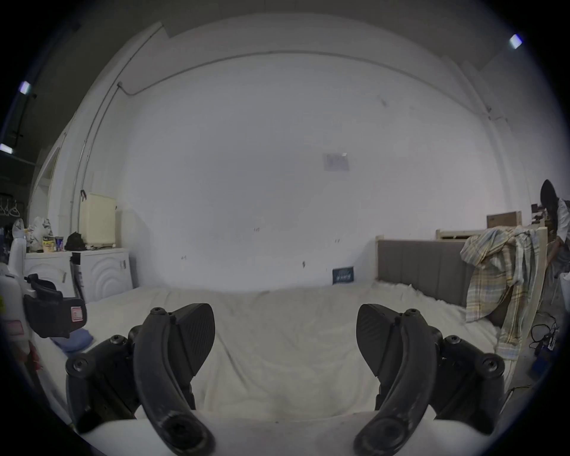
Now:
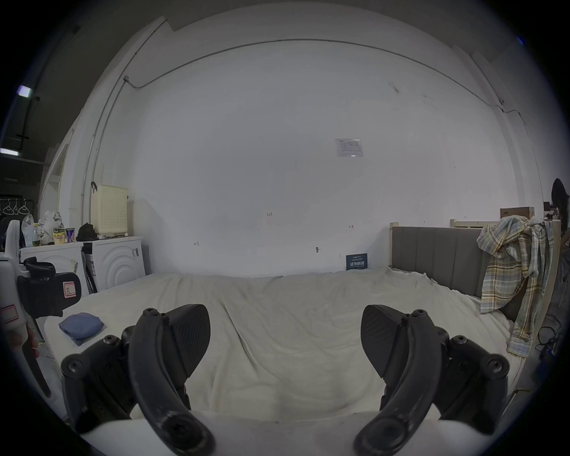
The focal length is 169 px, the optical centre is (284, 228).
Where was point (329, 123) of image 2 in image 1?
[316, 139]
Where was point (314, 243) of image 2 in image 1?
[301, 258]
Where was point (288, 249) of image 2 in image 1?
[274, 264]
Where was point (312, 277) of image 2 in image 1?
[299, 292]
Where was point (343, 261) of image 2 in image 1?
[330, 275]
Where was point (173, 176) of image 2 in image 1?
[161, 188]
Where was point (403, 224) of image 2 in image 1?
[389, 237]
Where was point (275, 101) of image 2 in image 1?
[264, 116]
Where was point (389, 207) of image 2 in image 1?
[374, 221]
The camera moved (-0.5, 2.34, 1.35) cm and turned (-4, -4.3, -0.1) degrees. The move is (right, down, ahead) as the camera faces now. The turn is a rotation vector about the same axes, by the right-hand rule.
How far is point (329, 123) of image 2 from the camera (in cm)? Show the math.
Same point in image 1: (316, 139)
Lens distortion: too large to triangulate
Depth ≈ 121.0 cm
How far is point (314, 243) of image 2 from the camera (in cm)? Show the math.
Same point in image 1: (301, 258)
Lens distortion: small
Corrected for the turn = (301, 258) rotated by (4, 4.3, 0.1) degrees = (314, 246)
Disparity in y = 246 - 243 = 3 px, too small to triangulate
Depth ≈ 123.3 cm
